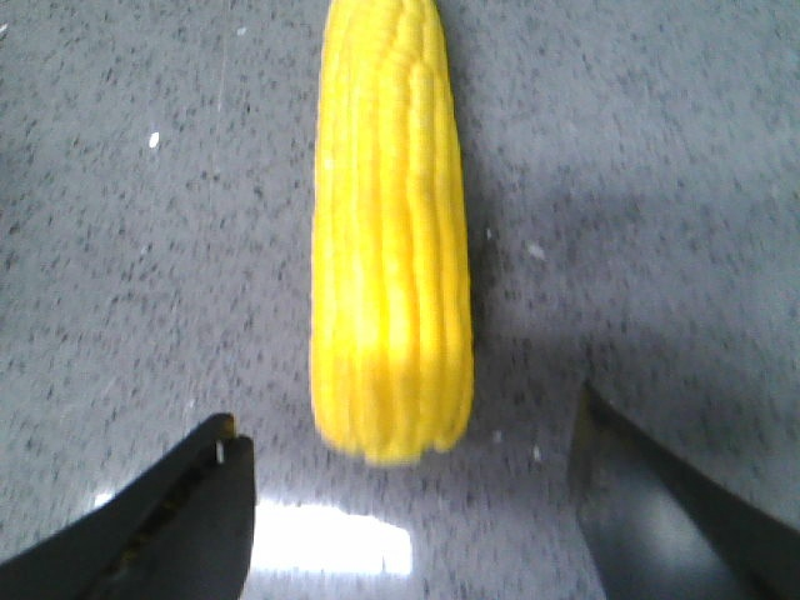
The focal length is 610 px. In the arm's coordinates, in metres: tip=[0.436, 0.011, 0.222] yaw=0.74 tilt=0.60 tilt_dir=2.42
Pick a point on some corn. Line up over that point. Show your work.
Corn: pixel (390, 356)
Where the gripper would land: (427, 446)
Error right in the image ≈ -0.010 m
Error up in the image ≈ 0.025 m
Image right, in the arm's axes = (cos(yaw), sin(yaw)) = (cos(0.74), sin(0.74)) = (0.738, 0.674)
Image up, in the arm's axes = (-sin(yaw), cos(yaw)) = (-0.674, 0.738)
Move = error right × image right + error up × image up = -0.010 × (0.738, 0.674) + 0.025 × (-0.674, 0.738) = (-0.024, 0.012) m
Goal = tip + move = (0.436, 0.011) + (-0.024, 0.012) = (0.412, 0.023) m
Length of the move = √((-0.024)² + 0.012²) = 0.027 m
Lined up before the move (within 0.02 m)? 0.027 ≥ 0.02, so no
